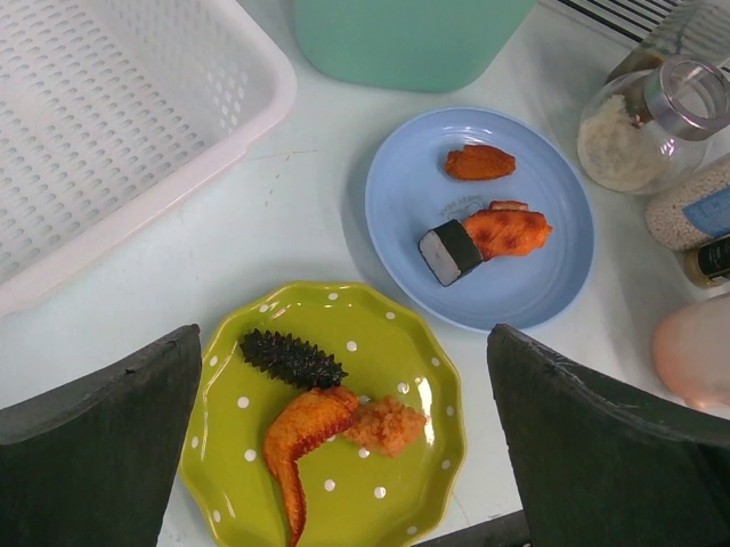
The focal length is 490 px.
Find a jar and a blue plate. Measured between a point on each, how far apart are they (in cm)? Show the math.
Jar: at (653, 116), depth ~ 37.9 cm
Blue plate: at (518, 290), depth ~ 40.3 cm
Gap in the image plane ~ 16.7 cm
Depth gap = 40.3 - 37.9 = 2.4 cm
Total distance = sqrt(gap in the image plane**2 + depth gap**2) = sqrt(16.7**2 + 2.4**2) = 16.9 cm
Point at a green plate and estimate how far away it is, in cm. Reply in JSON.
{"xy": [376, 498], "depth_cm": 33.2}
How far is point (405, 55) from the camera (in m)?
0.40
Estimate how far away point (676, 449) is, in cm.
6.3
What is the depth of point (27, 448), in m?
0.07
